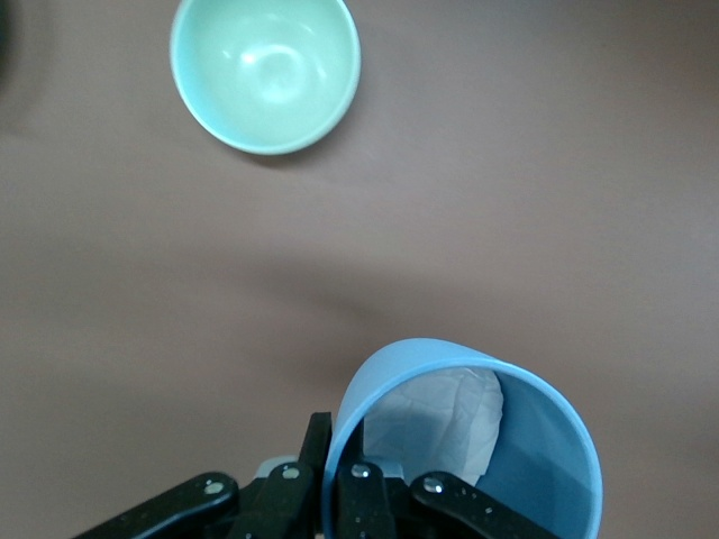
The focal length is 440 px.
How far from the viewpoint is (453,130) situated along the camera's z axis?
376 millimetres

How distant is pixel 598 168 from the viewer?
385 mm

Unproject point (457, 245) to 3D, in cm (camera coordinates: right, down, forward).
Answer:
(8.5, -2.6, 39.2)

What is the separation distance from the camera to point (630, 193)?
389 mm

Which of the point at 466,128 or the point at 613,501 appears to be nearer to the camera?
the point at 466,128

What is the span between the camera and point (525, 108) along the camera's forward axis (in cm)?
37.5

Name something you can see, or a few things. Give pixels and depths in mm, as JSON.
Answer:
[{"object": "cup", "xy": [539, 473], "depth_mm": 147}]

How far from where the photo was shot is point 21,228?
37.8 centimetres

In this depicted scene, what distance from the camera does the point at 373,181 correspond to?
0.38 metres

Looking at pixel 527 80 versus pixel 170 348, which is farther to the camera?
pixel 170 348

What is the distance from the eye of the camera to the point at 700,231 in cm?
39.6

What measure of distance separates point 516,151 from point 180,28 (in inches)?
11.15

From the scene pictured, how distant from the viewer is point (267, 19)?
341 millimetres

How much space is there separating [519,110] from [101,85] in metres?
0.36

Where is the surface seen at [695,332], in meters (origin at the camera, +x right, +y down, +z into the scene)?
(0.317, 0.056, 0.411)

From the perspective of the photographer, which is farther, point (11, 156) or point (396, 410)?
point (11, 156)

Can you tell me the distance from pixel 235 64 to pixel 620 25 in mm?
325

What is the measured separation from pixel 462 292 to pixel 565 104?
186mm
